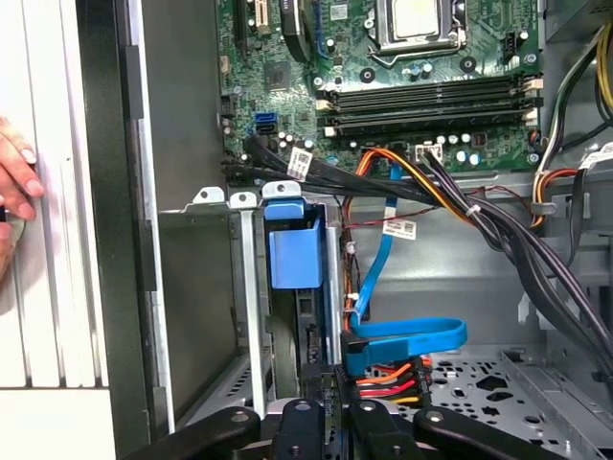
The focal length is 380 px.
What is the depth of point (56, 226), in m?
0.37
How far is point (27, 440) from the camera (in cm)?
38.2
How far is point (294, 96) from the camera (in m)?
0.31
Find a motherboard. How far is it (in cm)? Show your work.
Pixel: (332, 79)
Endpoints: (221, 86), (541, 86)
Apparent size = 541 - 221 = 320 px
True size: about 24.0 cm
Distance = focal length * true size / apparent size = 380 * 24.0 / 320 = 28.5 cm
